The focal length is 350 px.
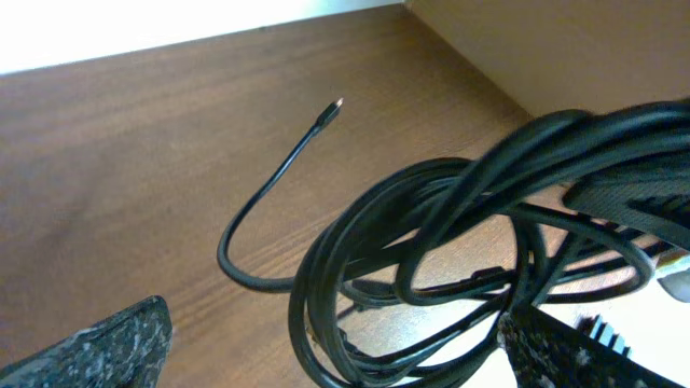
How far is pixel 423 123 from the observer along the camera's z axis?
0.666 metres

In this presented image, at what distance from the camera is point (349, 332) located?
1.334 feet

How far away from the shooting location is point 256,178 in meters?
0.484

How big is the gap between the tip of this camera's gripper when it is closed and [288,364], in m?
0.315

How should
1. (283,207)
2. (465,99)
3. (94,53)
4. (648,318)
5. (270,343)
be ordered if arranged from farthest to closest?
(465,99) > (648,318) > (94,53) > (283,207) > (270,343)

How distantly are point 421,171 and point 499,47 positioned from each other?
0.838 m

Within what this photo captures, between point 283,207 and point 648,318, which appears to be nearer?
point 283,207

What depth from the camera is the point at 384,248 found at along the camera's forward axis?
0.119 meters

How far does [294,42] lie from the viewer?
2.244 feet

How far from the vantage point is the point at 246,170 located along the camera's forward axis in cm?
48.6

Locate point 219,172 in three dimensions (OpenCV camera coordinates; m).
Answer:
(-0.170, -0.029, 0.470)

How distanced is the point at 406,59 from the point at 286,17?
273mm

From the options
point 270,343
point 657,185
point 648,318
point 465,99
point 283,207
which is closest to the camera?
point 657,185

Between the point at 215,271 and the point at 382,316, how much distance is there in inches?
8.11

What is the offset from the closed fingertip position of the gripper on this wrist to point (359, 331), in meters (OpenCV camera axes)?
(0.017, 0.127, 0.316)

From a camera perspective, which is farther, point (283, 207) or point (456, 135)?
point (456, 135)

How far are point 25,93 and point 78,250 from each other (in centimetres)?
24.5

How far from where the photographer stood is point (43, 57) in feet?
1.548

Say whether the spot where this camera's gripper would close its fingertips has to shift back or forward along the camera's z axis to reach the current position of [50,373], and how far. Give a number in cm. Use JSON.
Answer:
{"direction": "back", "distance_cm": 3.9}

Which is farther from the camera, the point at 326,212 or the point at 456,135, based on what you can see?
the point at 456,135

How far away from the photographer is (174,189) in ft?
1.435

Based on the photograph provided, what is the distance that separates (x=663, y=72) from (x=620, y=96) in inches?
2.80

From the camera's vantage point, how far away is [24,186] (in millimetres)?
385

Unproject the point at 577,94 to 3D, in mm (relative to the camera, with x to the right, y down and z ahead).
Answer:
(486, -211, 728)

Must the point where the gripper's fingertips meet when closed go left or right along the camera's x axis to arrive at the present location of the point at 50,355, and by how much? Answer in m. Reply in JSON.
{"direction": "left", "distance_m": 0.052}

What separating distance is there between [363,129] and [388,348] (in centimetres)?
35.2

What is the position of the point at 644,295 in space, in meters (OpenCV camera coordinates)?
(0.507, 0.172, 0.588)
